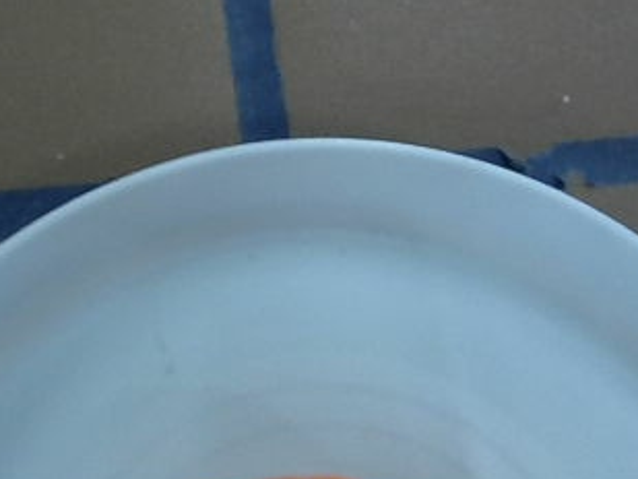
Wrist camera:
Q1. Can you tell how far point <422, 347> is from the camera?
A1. That's 180 mm.

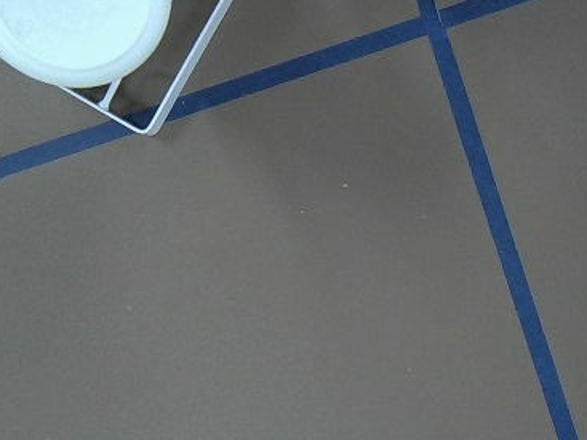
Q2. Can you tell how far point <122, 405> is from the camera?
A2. That's 398 mm.

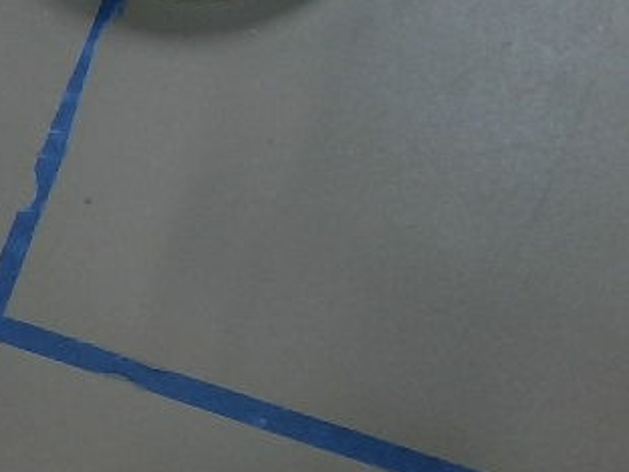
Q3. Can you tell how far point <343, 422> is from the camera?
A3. That's 298 mm.

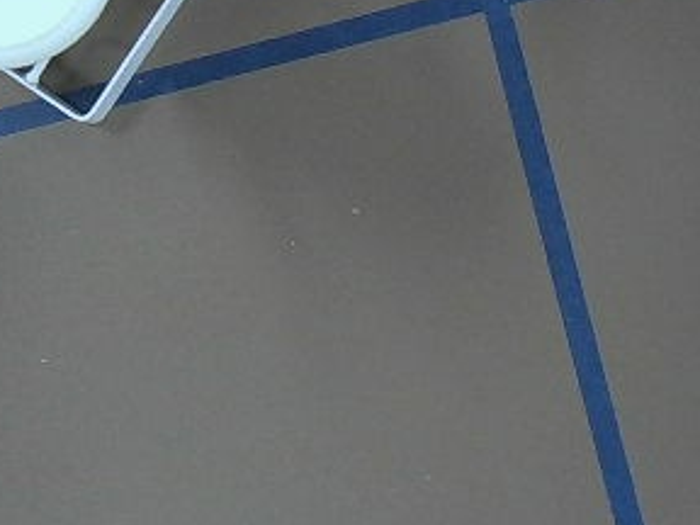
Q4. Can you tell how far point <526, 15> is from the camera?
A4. That's 407 mm.

